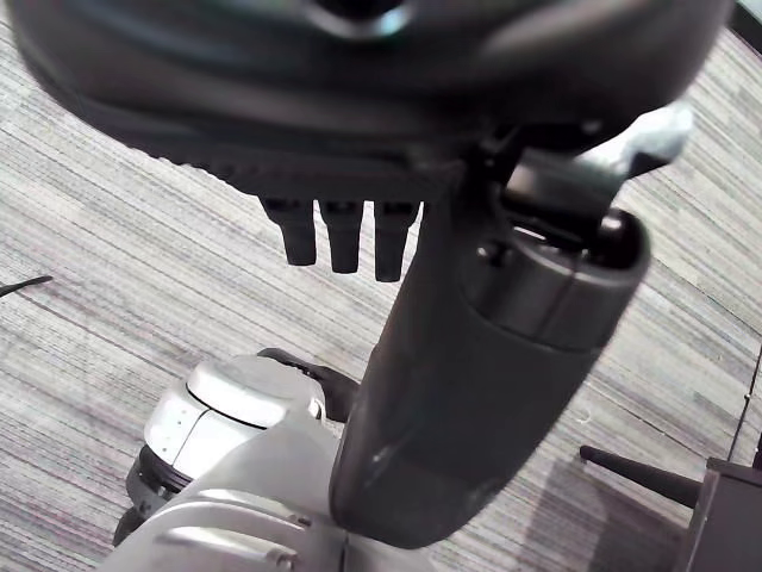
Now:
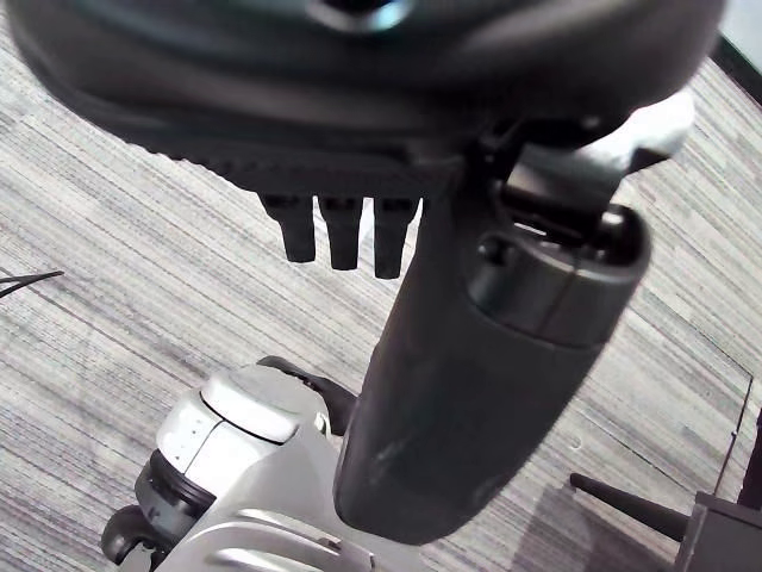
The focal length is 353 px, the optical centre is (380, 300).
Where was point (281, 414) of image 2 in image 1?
moved
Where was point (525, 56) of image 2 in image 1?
on the gripper
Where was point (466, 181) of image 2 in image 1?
on the gripper
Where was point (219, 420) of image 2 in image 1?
moved
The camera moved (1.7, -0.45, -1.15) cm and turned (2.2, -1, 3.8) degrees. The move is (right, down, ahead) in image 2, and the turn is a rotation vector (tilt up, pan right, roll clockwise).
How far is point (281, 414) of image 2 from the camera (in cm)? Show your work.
Match in image 1: it moved, so can't triangulate
Depth by eye ≈ 7.6 cm
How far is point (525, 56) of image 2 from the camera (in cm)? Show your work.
Match in image 1: it moves with the camera, so can't triangulate
Depth by eye ≈ 4.1 cm
